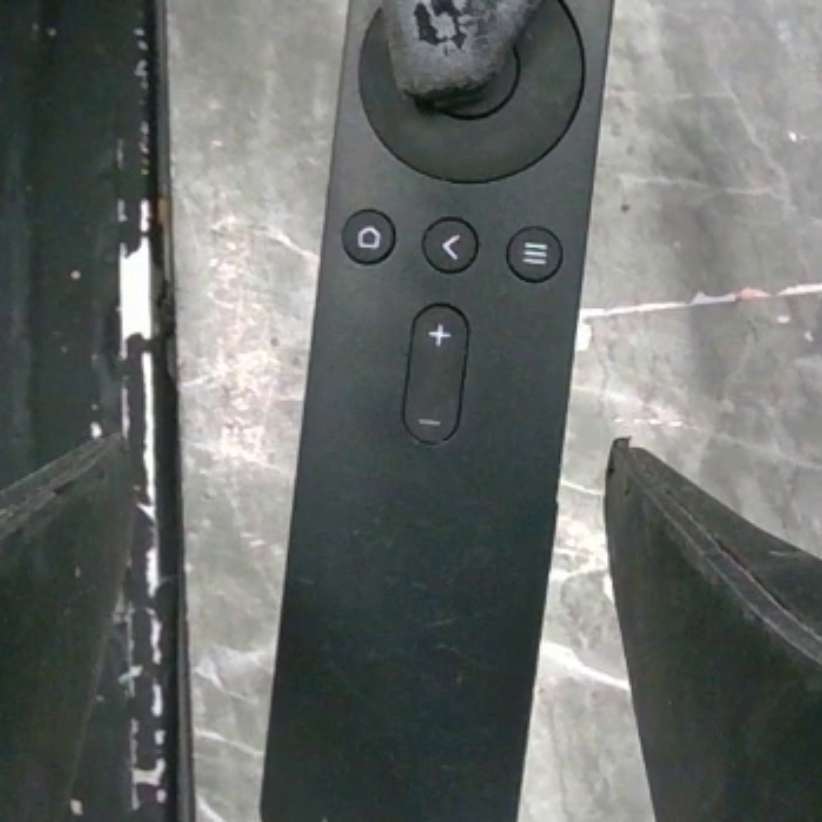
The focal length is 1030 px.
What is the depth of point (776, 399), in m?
0.31
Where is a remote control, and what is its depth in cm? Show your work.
Position in the image: (462, 180)
Edge pixels: (312, 348), (568, 377)
Size in pixels = sqrt((568 - 312)^2 + (377 - 348)^2) = 258 px
Real size ≈ 3.7 cm
Depth = focal length * real size / size in pixels = 1030 * 3.7 / 258 = 14.8 cm
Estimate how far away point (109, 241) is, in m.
0.35
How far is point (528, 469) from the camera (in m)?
0.14
